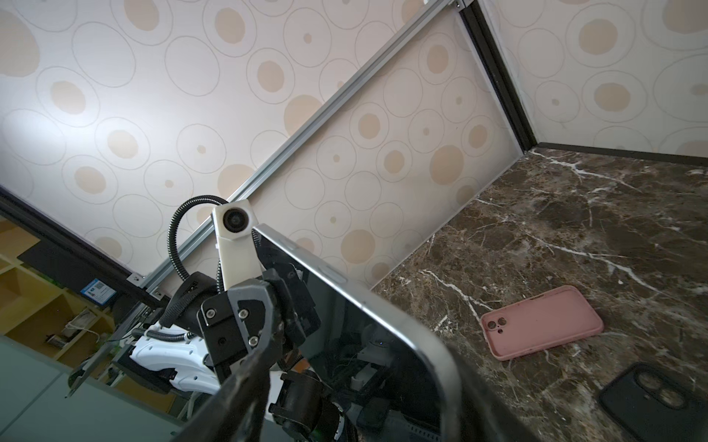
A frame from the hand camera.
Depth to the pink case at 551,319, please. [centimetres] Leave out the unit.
37.5

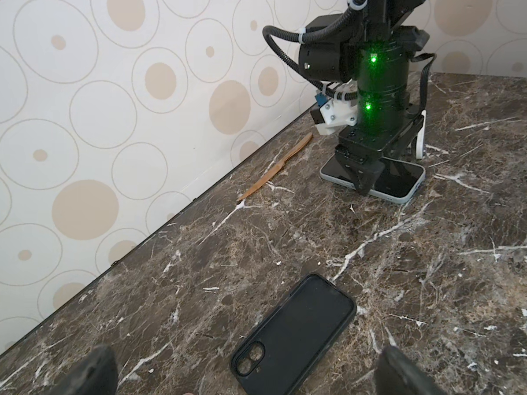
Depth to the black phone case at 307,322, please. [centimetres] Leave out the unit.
34.6

